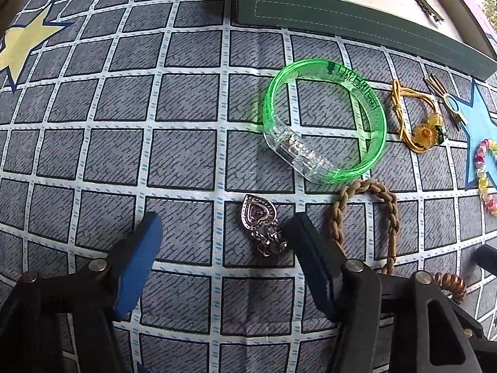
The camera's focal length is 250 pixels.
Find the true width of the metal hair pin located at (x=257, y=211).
roughly 16 mm

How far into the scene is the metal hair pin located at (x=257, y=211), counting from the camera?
Its depth is about 124 mm.

